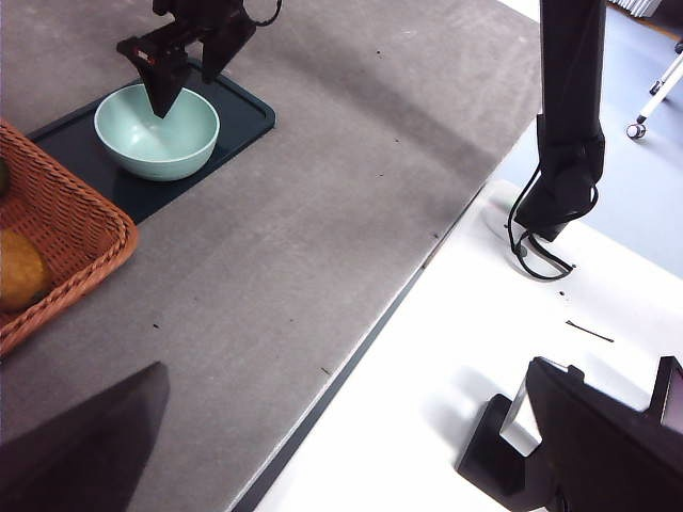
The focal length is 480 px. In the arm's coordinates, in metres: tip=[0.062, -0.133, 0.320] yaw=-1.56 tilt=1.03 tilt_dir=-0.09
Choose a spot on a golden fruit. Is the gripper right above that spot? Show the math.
Golden fruit: at (19, 268)
Spot straight below the gripper: below the picture
Error right in the picture ≈ -0.226 m
Error up in the picture ≈ 0.178 m
Picture right, in the arm's axes = (cos(yaw), sin(yaw)) = (cos(-1.56), sin(-1.56)) = (0.011, -1.000)
Picture up, in the arm's axes = (-sin(yaw), cos(yaw)) = (1.000, 0.011)
Move = error right * picture right + error up * picture up = -0.226 * (0.011, -1.000) + 0.178 * (1.000, 0.011) = (0.176, 0.228) m
Goal = tip + move = (0.062, -0.133) + (0.176, 0.228) = (0.238, 0.095) m
Distance to move = sqrt(0.176^2 + 0.228^2) = 0.288 m
Lined up (within 0.02 m)? 0.288 >= 0.02, so no
